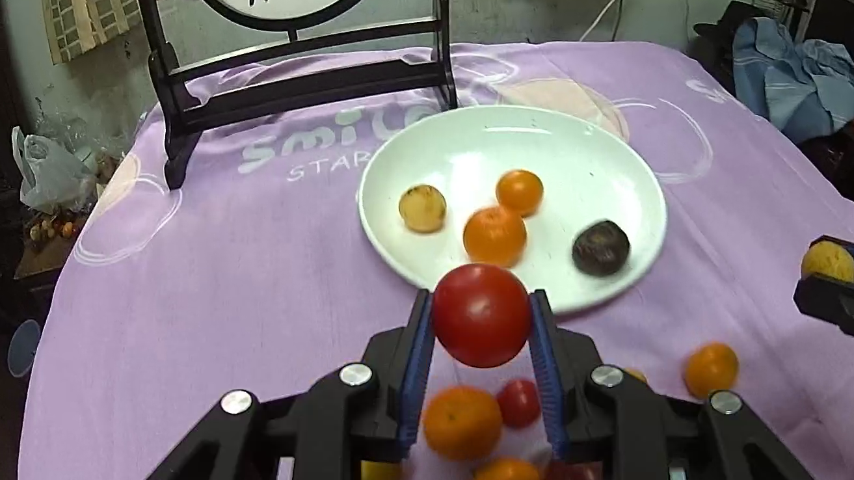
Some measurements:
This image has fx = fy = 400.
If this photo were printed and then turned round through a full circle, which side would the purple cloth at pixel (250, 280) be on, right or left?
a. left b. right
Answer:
a.
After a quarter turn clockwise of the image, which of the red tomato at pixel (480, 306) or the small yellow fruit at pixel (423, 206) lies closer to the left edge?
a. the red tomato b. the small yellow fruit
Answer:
a.
